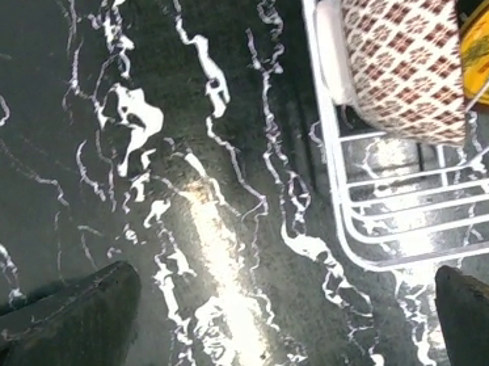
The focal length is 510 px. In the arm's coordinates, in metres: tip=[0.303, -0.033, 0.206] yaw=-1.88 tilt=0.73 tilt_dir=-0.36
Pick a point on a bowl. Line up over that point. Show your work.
Bowl: pixel (405, 30)
Where the gripper would land: (278, 195)
Gap right in the image ≈ 0.049 m
Gap up in the image ≈ 0.083 m
Image right, in the arm's axes = (cos(yaw), sin(yaw)) = (cos(-1.88), sin(-1.88)) = (-0.304, -0.953)
Image up, in the arm's axes = (-sin(yaw), cos(yaw)) = (0.953, -0.304)
Move = gap right * image right + gap up * image up = 0.049 * (-0.304, -0.953) + 0.083 * (0.953, -0.304) = (0.064, -0.072) m
New position = tip + move = (0.303, -0.033) + (0.064, -0.072) = (0.367, -0.105) m
Distance to move = sqrt(0.064^2 + (-0.072)^2) = 0.096 m
Lined up before moving (within 0.02 m)? 0.096 >= 0.02, so no
